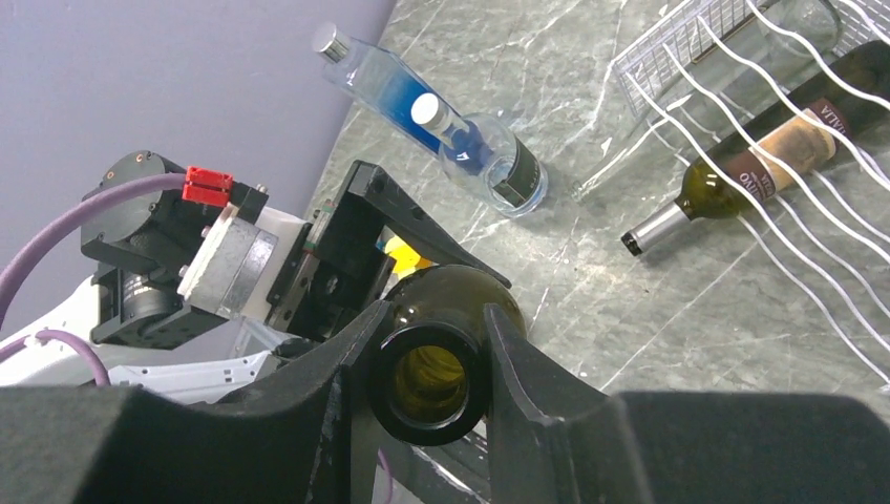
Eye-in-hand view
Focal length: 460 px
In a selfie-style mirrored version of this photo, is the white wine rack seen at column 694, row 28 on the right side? No.
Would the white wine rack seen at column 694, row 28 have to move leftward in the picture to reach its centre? Yes.
